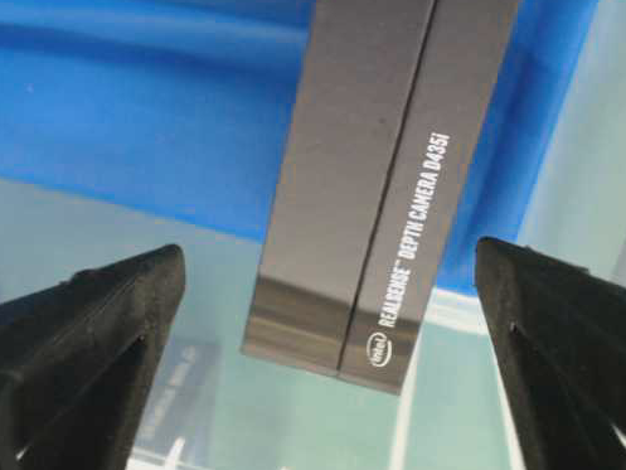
Range to pixel (161, 213)?
13.5 inches.

whether pixel (418, 329) is farther from the viewer than pixel (471, 447)
No.

Tell me the distance from the viewpoint to pixel (490, 64).
8.5 inches.

